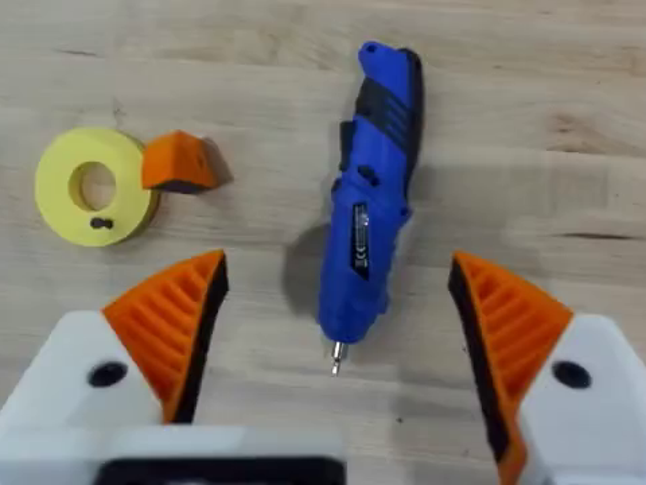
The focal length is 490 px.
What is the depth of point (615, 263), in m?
0.357
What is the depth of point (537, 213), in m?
0.359
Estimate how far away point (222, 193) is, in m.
0.373
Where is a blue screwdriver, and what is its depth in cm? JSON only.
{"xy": [381, 135], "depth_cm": 32.5}
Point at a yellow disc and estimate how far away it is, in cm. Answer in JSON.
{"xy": [85, 146], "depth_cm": 36.3}
